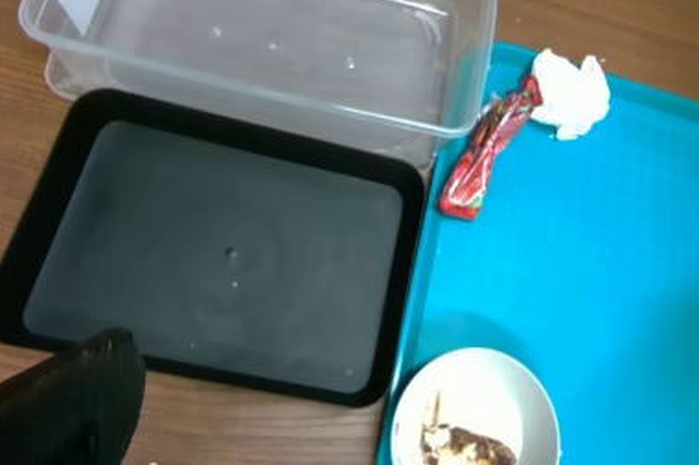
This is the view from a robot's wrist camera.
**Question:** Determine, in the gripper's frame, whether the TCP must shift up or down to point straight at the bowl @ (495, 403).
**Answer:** Move down.

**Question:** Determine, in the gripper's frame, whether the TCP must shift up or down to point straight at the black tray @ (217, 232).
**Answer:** Go down.

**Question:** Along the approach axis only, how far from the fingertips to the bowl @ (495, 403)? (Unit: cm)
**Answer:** 24.5cm from the fingertips.

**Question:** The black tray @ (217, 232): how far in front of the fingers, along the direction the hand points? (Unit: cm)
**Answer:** 31.2cm ahead.

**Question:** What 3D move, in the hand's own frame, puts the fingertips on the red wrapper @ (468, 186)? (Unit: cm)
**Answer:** Go 3.2cm right, 17.4cm down and 36.4cm forward.

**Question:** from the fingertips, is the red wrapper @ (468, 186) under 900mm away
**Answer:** yes

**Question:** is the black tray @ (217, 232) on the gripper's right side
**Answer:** no

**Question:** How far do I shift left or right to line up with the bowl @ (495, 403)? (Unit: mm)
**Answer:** Around 49mm right.

